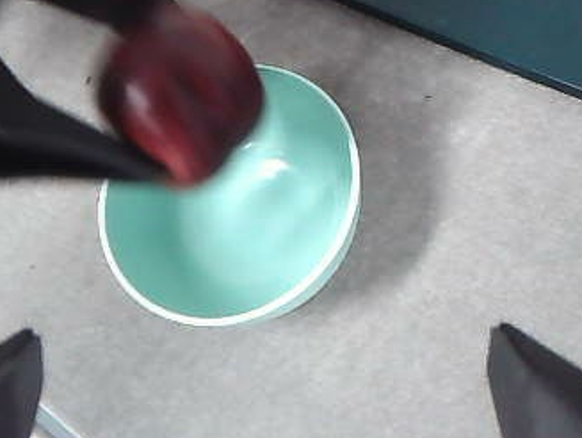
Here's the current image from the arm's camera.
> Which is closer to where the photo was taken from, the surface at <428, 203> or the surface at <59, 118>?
The surface at <59, 118>
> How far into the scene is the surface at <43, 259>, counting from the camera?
Around 16.8 inches
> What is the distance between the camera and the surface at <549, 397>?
Around 4.0 inches
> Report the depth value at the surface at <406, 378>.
Around 13.8 inches
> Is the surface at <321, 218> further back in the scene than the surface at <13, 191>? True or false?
False
